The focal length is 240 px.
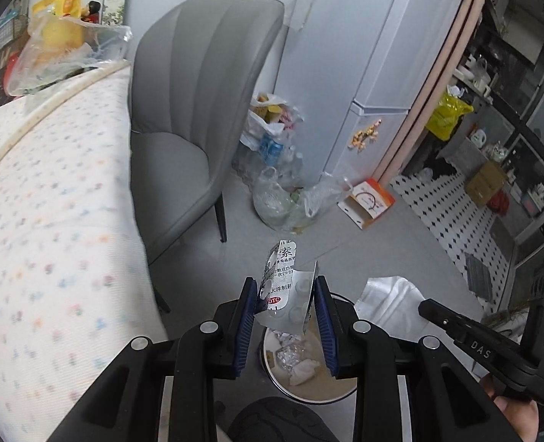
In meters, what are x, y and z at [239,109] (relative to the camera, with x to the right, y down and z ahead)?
(-0.070, -0.233, 0.447)

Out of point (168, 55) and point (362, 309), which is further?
point (168, 55)

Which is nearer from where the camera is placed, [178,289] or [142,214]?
[142,214]

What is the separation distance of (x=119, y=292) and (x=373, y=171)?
4.399 ft

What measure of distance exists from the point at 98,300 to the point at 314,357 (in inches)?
24.46

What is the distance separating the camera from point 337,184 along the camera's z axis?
88.7 centimetres

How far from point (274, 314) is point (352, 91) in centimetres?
87.0

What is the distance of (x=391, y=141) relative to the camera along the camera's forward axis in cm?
109.1

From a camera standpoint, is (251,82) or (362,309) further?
(251,82)

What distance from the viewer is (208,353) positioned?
67mm

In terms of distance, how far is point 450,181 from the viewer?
5.777 ft

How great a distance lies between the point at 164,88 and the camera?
22.87 inches

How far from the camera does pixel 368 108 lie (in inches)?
29.53

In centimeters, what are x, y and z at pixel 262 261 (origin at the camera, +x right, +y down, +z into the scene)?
(-3.9, 16.7, 95.8)

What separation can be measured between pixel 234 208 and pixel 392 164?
0.897m

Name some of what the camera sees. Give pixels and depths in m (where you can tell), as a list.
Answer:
- dotted cloth (47, 217)
- white fridge (379, 56): 0.580 m
- grey chair (192, 106): 0.597 m
- crumpled silver blister pack (284, 292): 0.113 m
- round beige trash bin (311, 389): 0.440 m
- orange box (367, 201): 1.134 m

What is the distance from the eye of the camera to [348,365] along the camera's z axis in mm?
61

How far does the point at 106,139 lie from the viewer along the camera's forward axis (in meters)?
0.188
